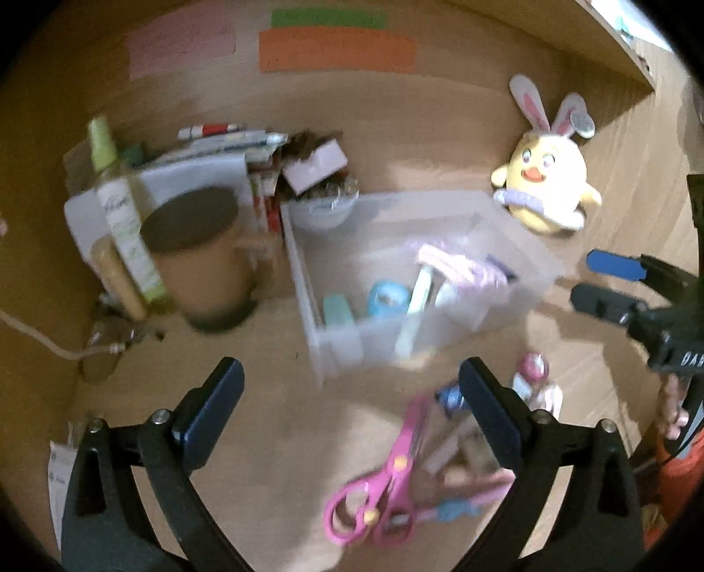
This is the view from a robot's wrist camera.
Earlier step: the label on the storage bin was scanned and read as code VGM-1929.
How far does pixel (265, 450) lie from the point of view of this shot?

17.0 cm, roughly.

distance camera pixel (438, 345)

Pixel (438, 345) sits about 23.8 cm away.

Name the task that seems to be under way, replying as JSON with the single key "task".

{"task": "tidying small desk items into a plastic bin"}

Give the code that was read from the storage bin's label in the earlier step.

VGM-1929

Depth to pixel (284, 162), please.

That's 29.3 cm.

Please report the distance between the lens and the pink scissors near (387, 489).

I'd say 14.3 cm.

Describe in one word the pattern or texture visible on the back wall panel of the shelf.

Woodgrain

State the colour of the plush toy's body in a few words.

Pale yellow

